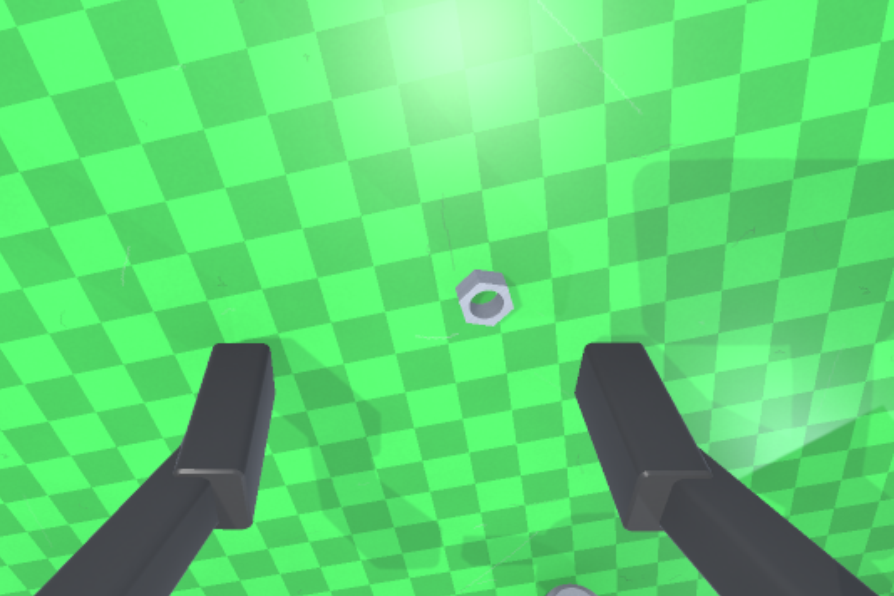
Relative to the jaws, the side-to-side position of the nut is 1.3 centimeters right.
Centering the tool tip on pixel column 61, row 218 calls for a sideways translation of 6.8 centimeters left.
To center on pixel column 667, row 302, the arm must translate right.
